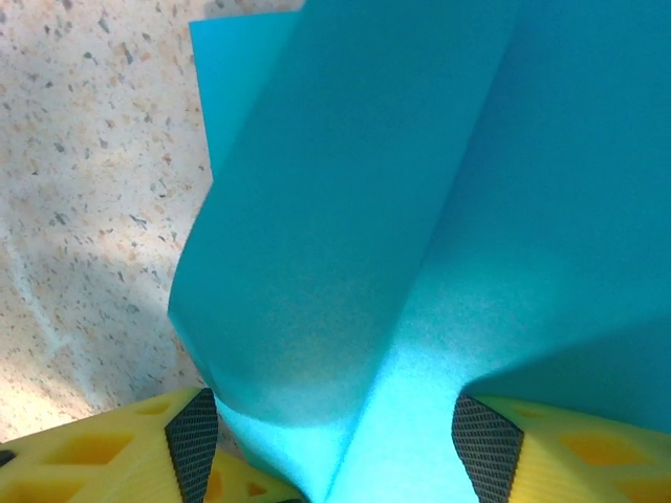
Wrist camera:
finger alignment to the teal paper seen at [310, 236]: left 1cm, up 4cm
